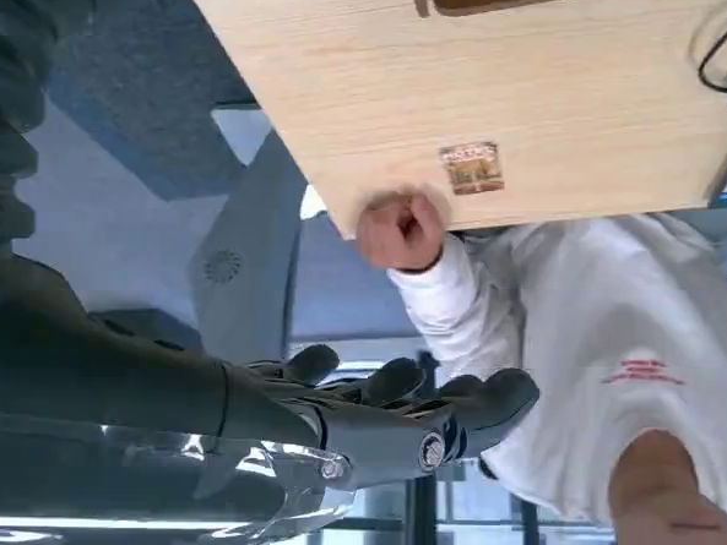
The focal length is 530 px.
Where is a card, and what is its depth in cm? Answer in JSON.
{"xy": [471, 165], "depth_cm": 53.4}
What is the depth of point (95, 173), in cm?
179.9
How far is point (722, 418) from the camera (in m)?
0.779
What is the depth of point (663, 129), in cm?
48.1
